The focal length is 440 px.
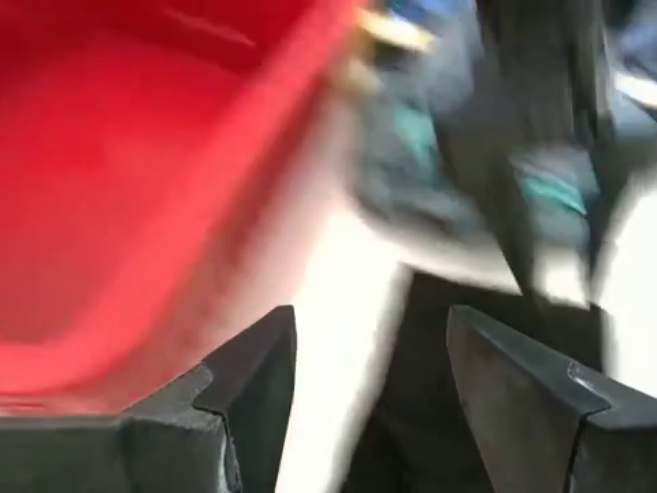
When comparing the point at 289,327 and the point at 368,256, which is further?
the point at 368,256

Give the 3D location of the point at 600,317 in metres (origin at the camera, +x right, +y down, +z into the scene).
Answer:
(0.288, 0.075, 0.464)

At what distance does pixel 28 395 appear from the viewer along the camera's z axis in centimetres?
20.2

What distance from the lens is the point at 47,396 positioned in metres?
0.205

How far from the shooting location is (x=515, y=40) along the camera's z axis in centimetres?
20.4

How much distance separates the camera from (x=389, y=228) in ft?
1.738

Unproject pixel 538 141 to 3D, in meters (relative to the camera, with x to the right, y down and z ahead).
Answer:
(0.082, -0.041, 0.172)

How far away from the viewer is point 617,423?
2.12 inches

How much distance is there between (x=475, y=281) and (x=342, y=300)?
0.486 ft

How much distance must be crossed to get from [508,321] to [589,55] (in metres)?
0.311

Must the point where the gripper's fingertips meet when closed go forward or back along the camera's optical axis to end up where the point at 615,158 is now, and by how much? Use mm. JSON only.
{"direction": "forward", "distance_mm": 96}

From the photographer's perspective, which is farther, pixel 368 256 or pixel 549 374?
pixel 368 256

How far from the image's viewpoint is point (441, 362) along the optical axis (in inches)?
16.31

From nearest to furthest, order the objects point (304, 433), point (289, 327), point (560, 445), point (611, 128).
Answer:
point (560, 445) < point (289, 327) < point (611, 128) < point (304, 433)

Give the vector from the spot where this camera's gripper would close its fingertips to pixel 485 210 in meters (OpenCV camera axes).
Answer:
(0.074, -0.040, 0.129)

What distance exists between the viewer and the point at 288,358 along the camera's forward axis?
94mm

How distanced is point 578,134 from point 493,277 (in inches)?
13.31

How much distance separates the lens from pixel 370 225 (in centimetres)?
53.2

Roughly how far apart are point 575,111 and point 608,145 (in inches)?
2.08

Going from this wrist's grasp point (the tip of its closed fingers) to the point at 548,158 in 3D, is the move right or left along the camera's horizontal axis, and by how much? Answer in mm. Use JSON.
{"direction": "right", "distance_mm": 76}

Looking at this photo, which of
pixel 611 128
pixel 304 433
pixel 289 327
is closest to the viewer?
pixel 289 327

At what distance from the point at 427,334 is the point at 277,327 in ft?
1.200

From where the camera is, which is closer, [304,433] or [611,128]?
[611,128]

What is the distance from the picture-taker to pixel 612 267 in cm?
51.2

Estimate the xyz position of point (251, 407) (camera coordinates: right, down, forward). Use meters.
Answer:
(-0.012, 0.025, 0.069)

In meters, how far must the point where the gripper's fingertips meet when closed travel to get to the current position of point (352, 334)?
0.333
